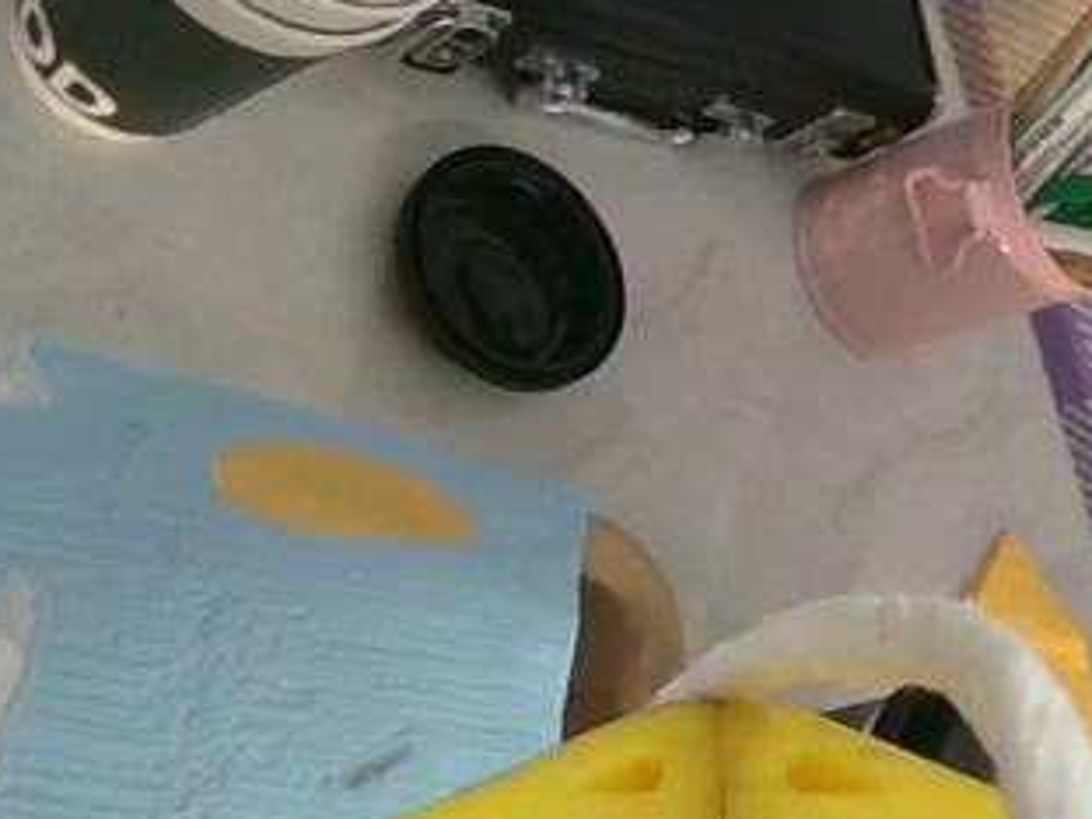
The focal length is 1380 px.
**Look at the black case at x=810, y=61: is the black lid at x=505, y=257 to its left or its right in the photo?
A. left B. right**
A

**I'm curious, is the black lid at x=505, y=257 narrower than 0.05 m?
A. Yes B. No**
B

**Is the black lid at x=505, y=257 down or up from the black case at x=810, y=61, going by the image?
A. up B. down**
B

